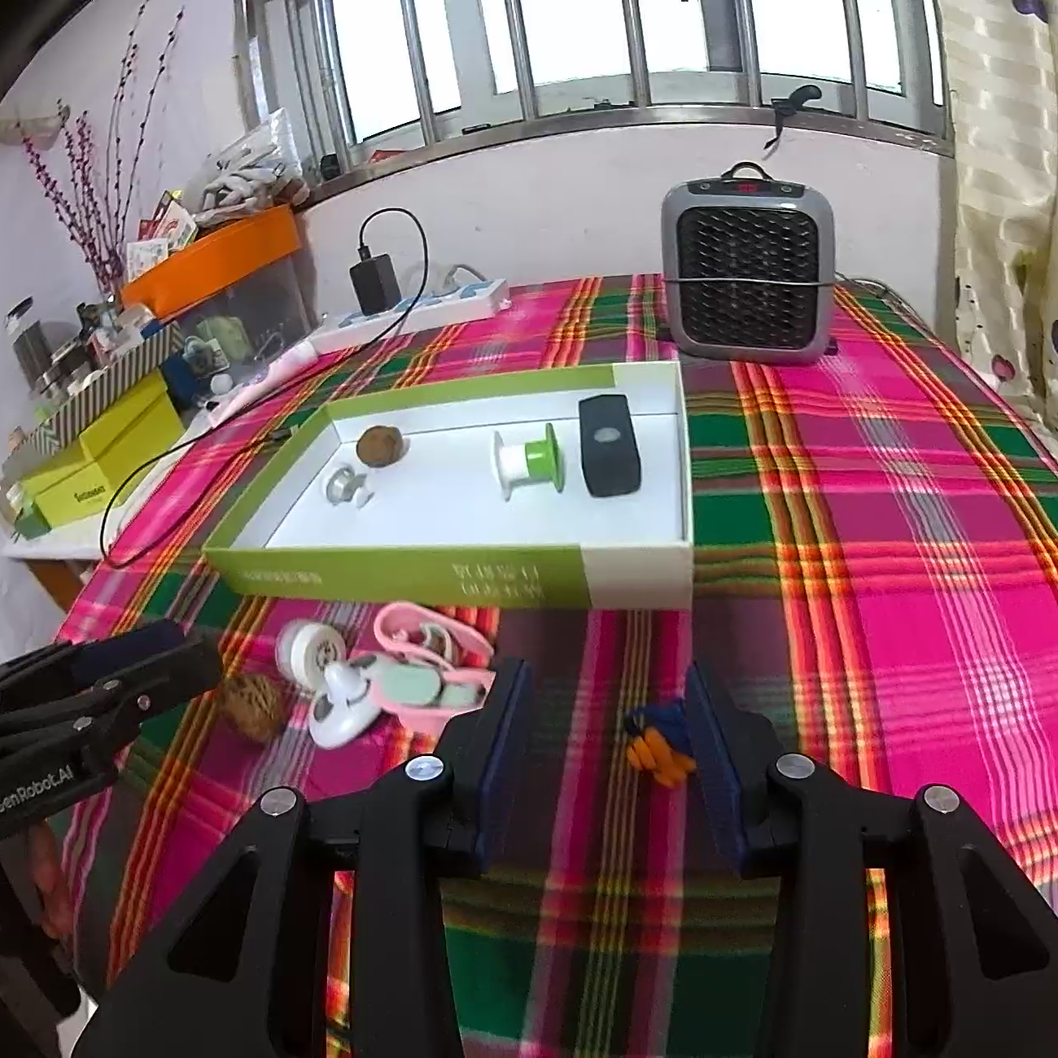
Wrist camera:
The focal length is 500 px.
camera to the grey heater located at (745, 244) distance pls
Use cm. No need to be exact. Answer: 27
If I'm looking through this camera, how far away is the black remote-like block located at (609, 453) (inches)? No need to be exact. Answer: 9
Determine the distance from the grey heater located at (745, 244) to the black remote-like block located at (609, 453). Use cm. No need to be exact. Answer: 18
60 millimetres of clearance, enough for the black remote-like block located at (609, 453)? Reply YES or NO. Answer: YES.
